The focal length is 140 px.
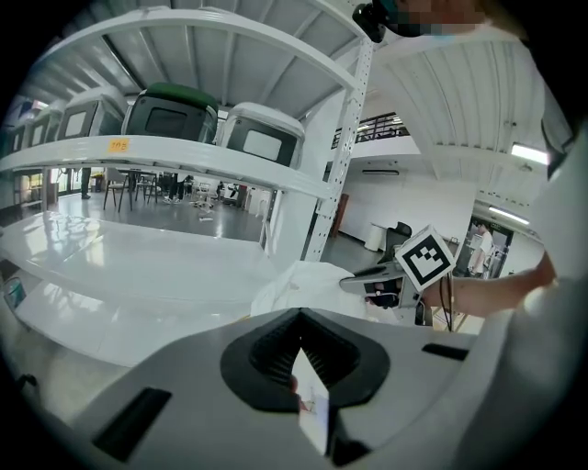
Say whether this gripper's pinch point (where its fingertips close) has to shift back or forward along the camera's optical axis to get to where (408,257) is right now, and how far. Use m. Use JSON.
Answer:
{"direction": "forward", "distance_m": 0.050}

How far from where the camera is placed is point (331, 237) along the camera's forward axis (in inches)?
146.79

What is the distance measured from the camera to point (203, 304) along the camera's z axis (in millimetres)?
354

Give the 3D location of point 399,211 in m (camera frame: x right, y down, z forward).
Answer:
(2.816, -0.763, 3.319)

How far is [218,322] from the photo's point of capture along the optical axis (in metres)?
0.316

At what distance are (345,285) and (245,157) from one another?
0.344 m

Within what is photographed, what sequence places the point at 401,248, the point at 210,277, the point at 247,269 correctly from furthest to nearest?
the point at 247,269, the point at 210,277, the point at 401,248

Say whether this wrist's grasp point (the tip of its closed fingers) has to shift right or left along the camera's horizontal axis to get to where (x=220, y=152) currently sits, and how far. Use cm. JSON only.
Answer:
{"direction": "left", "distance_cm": 17.3}

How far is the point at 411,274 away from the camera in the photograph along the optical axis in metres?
0.154

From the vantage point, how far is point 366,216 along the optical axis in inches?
167.63

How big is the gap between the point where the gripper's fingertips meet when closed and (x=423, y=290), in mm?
169

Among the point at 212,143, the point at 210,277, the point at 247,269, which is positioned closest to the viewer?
the point at 212,143

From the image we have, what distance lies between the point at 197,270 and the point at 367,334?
0.622 m

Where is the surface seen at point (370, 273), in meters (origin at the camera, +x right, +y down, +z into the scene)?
(0.148, 0.070, 0.259)

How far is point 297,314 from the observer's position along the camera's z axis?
0.093 m

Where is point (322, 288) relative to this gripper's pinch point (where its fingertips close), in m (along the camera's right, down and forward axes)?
(0.038, 0.042, 0.145)

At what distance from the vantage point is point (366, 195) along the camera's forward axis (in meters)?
4.269

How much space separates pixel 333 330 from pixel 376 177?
199.75 inches

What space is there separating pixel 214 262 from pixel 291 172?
1.720ft

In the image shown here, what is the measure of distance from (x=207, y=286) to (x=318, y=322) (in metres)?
0.501

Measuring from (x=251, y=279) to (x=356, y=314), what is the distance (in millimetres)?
449

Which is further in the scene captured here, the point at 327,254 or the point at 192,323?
the point at 327,254

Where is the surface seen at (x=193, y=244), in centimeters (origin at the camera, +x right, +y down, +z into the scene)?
(-57.4, 3.2, 65.7)

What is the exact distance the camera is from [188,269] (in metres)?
0.472

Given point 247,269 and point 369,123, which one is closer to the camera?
point 247,269

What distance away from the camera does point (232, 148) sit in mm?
379

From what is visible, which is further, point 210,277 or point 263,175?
point 210,277
